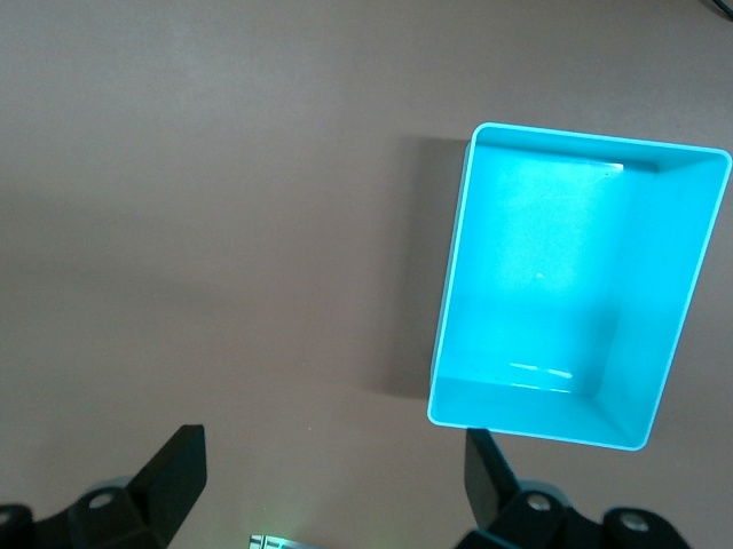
Does the camera see point (379, 453) from a shorter distance than point (326, 134)? (yes/no)
Answer: No.
In the actual world, point (291, 178) is how far from point (309, 447) (centimetres)? A rough figure will do. Number only.
Answer: 37
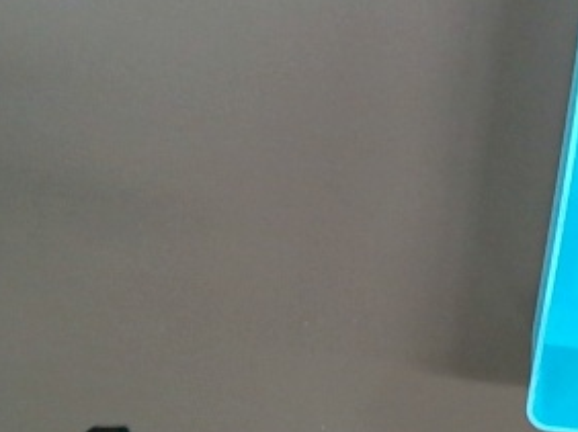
In the actual world, point (208, 189) is how far from point (164, 394) (centimetres)? A rough figure will do. Number only.
Answer: 17
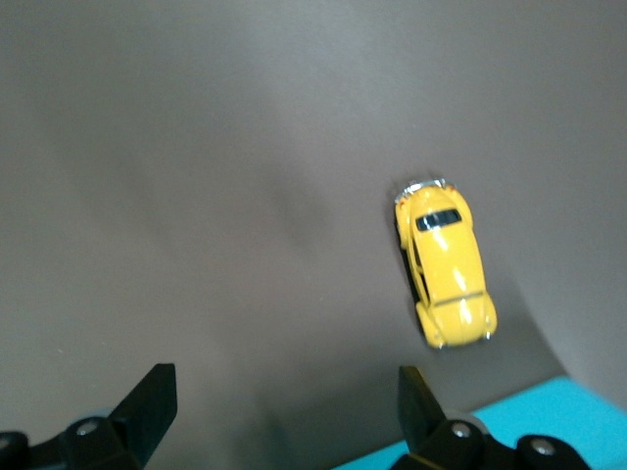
In the actual world, point (148, 252) is how far from point (574, 137) (centimetres)? A rough figure will do. Number only.
Answer: 30
